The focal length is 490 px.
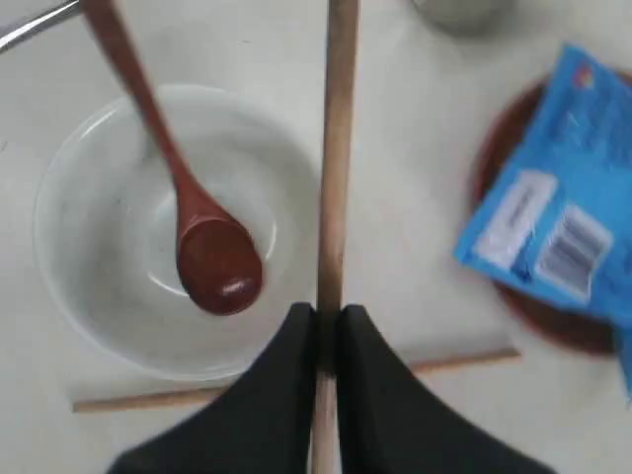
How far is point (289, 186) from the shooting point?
0.785 feet

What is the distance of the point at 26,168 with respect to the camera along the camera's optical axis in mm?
258

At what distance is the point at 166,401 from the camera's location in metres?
0.26

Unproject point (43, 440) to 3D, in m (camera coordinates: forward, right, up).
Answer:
(0.249, -0.138, -0.113)

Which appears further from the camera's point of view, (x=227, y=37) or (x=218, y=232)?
(x=227, y=37)

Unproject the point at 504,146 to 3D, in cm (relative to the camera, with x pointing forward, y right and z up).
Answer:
(26.1, 10.1, 3.8)

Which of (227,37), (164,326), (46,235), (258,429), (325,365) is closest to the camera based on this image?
(258,429)

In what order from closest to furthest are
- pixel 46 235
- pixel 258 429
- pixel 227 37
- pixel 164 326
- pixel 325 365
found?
pixel 258 429
pixel 325 365
pixel 46 235
pixel 164 326
pixel 227 37

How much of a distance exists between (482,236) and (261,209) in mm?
112

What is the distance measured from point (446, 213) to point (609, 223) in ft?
0.26

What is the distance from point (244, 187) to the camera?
26.0cm

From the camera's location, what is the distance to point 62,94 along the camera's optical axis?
0.859 ft

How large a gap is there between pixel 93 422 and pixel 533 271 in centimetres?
23.2

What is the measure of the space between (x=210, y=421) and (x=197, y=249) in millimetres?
177

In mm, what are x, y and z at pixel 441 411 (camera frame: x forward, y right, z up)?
(72, 19, -29)

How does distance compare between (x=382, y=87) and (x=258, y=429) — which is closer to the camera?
(x=258, y=429)

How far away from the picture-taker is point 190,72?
0.878 ft

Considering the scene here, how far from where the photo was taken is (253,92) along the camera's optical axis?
270mm

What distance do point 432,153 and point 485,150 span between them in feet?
0.10

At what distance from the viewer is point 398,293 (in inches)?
10.66

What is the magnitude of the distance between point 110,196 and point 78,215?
0.085ft

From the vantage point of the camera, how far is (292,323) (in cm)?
10.3
